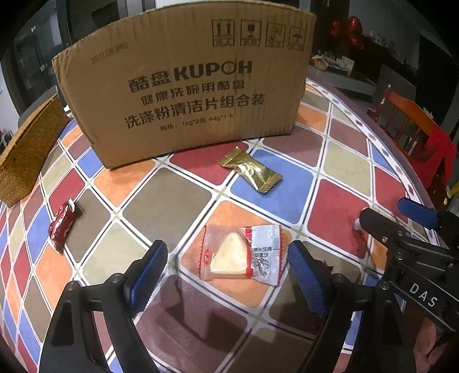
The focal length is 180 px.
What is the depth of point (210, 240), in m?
0.13
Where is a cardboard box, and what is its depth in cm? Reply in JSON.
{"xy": [168, 79], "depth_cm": 11.4}
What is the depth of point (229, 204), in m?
0.15
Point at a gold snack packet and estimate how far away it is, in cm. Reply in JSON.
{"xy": [262, 178], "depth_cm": 15.8}
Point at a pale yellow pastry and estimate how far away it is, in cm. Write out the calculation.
Location: (230, 259)
Edges: (216, 252), (247, 254)
Size in the image = sqrt((247 - 216)^2 + (254 - 252)^2) = 31 px
Real size ≈ 2.1 cm
Distance from the camera = focal length * real size / size in the image = 180 * 2.1 / 31 = 12.2 cm
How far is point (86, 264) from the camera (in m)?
0.12
